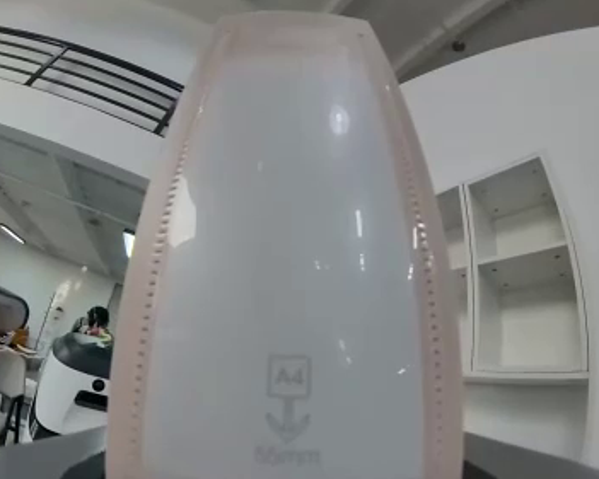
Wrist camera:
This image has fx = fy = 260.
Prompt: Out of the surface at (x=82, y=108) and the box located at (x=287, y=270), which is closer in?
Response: box located at (x=287, y=270)

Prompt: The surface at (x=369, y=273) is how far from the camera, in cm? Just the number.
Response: 7.2

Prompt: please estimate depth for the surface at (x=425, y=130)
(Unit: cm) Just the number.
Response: 141.6

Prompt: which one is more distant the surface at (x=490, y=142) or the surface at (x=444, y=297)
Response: surface at (x=490, y=142)

